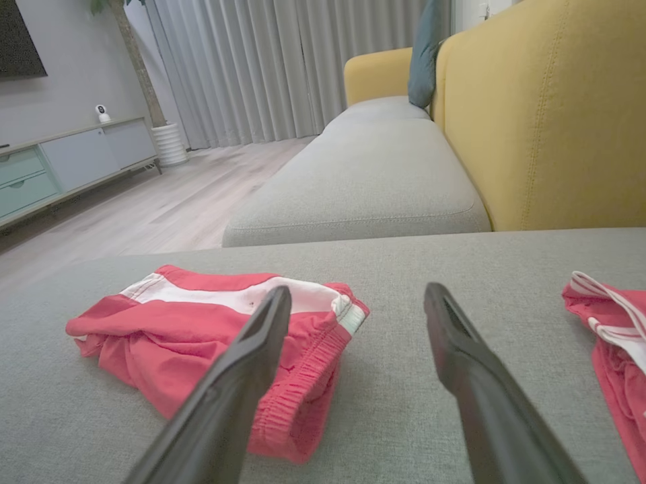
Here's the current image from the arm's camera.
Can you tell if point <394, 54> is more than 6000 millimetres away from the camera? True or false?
false
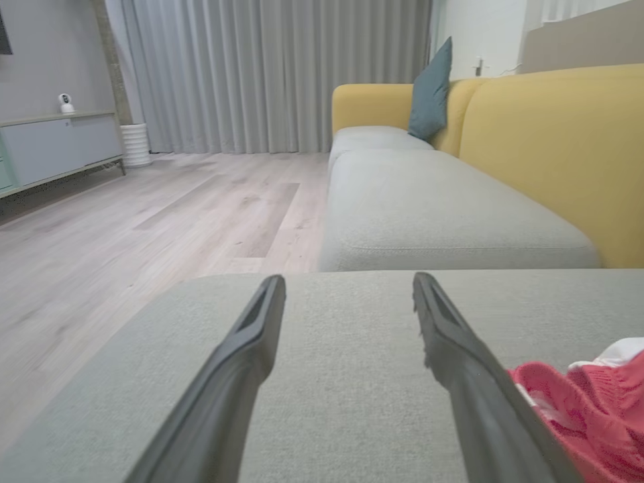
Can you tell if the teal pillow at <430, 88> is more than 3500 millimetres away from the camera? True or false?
false
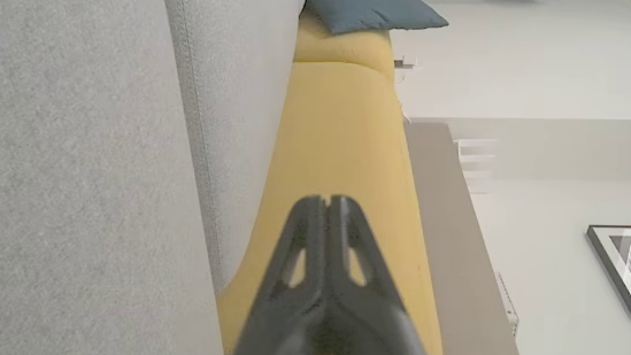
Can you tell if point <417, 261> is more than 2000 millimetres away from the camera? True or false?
false
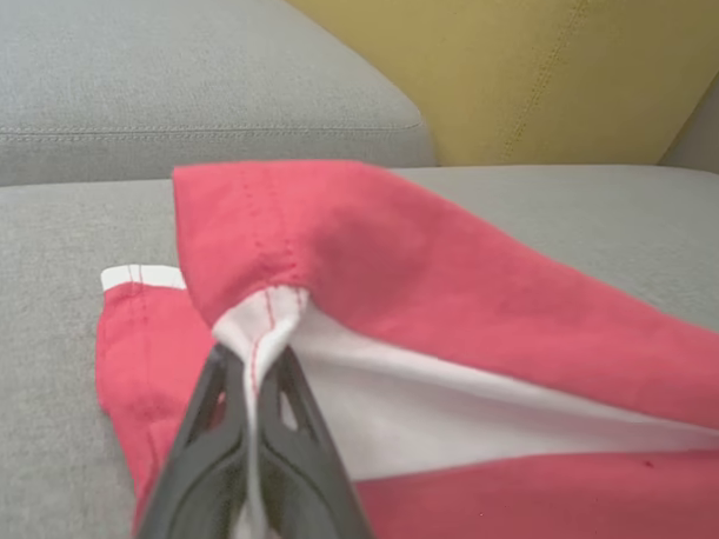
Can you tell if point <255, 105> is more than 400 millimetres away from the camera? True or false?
true
